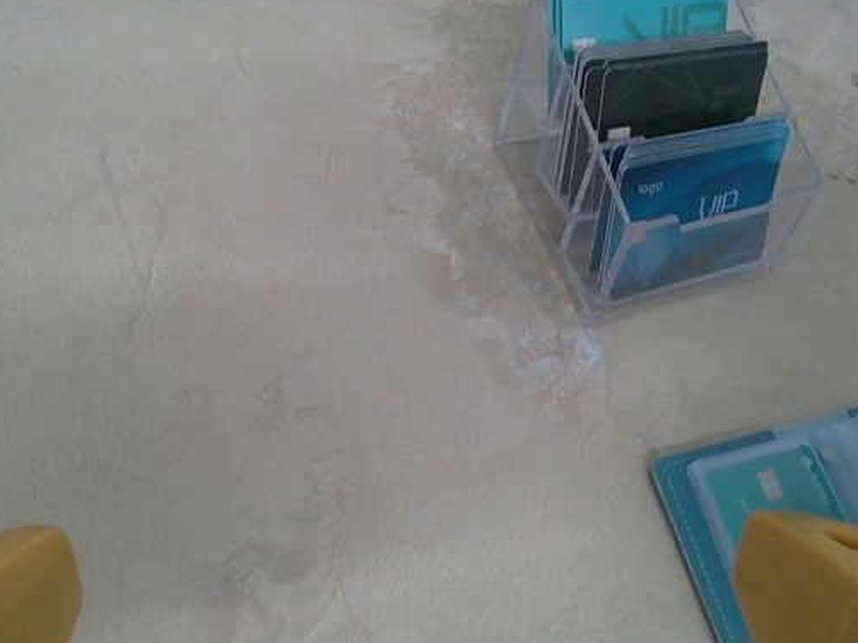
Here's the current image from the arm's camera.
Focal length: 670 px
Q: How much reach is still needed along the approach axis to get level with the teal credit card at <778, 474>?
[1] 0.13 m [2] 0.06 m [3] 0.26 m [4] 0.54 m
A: 1
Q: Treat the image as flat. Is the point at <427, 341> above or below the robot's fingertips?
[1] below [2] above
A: 2
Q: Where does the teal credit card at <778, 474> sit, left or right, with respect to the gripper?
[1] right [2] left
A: 1
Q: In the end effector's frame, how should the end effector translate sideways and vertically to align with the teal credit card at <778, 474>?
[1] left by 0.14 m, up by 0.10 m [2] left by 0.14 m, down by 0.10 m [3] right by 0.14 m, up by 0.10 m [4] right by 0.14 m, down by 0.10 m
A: 4
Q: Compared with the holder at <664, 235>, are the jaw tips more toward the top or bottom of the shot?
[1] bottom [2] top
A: 1
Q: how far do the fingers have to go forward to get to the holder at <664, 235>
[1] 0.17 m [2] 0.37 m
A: 1
